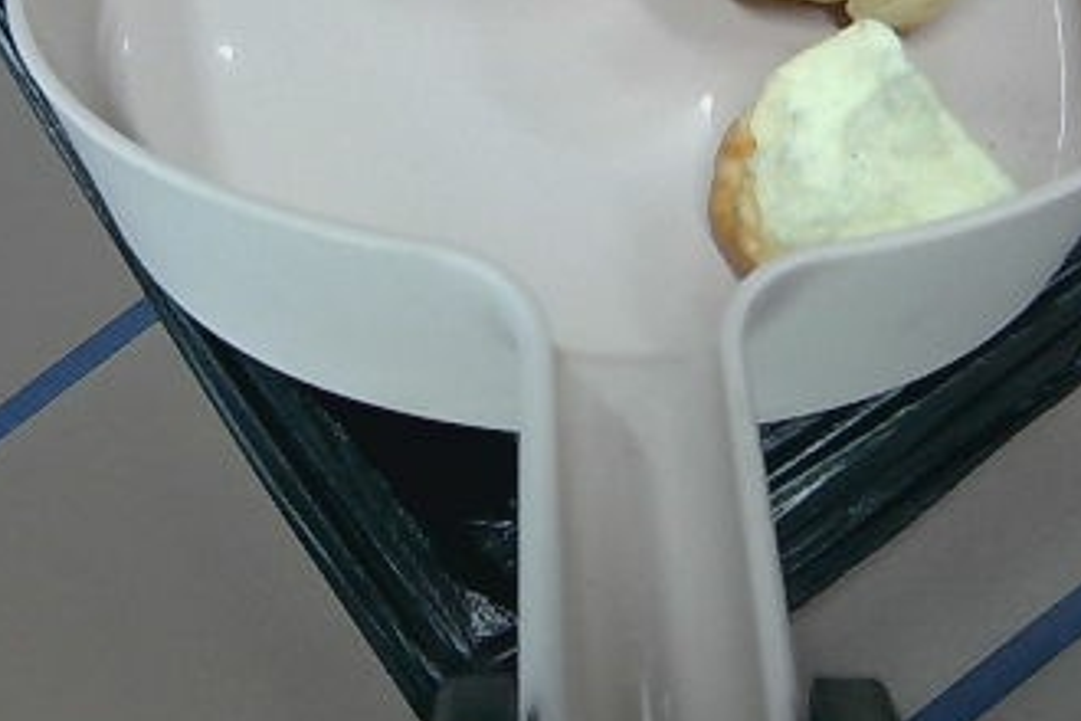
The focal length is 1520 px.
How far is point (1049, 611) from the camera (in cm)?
39.8
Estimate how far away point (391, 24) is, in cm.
29.0
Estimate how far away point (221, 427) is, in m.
0.46
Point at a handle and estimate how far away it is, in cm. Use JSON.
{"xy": [653, 611], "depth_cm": 16.3}
